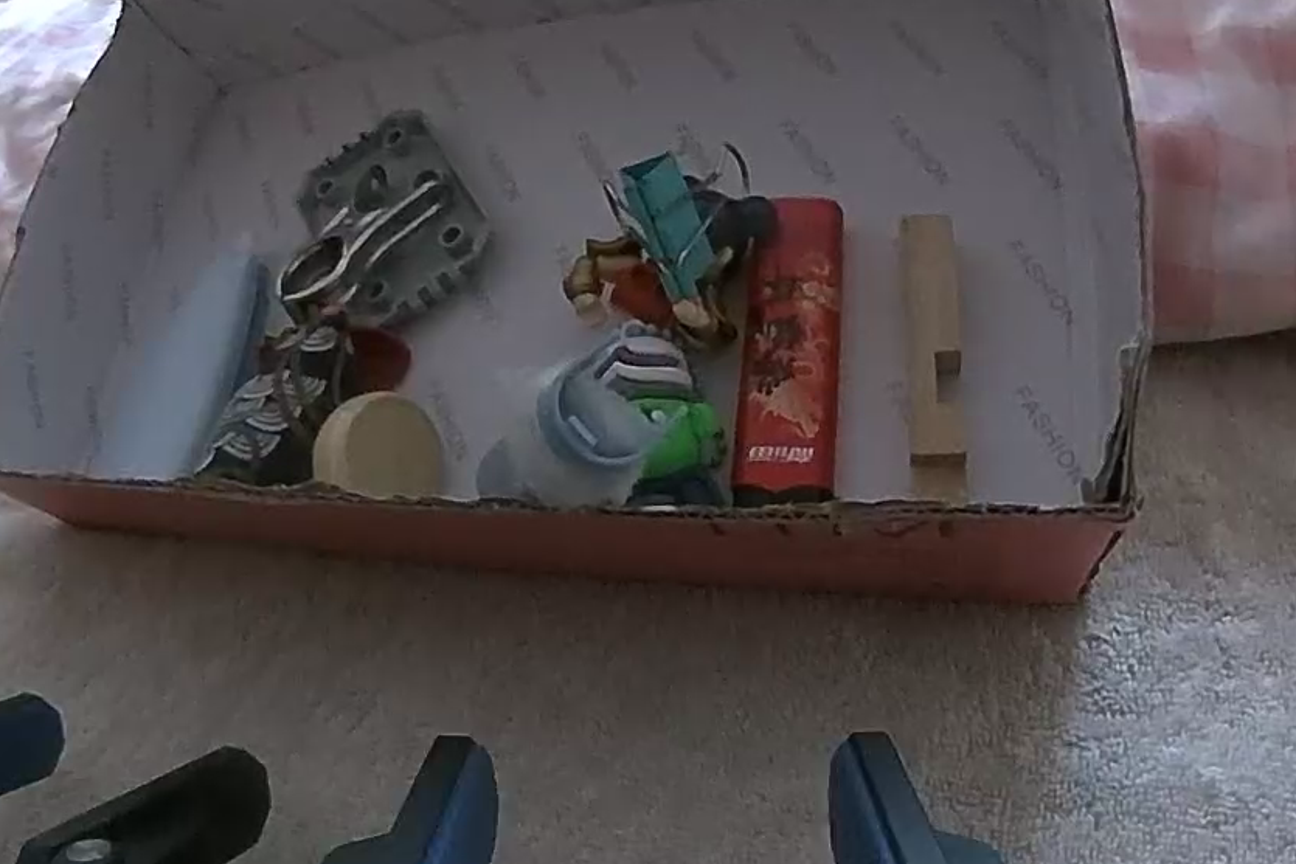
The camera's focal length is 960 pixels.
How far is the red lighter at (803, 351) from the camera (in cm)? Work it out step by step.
Actual size ≈ 1.9 cm
Edge pixels: (742, 350), (839, 353)
Size in pixels = sqrt((839 - 742)^2 + (353 - 350)^2) = 97 px
Depth = focal length * actual size / size in pixels = 960 * 1.9 / 97 = 18.8 cm
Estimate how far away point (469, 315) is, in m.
0.22
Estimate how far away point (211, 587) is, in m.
0.21
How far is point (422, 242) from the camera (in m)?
0.23
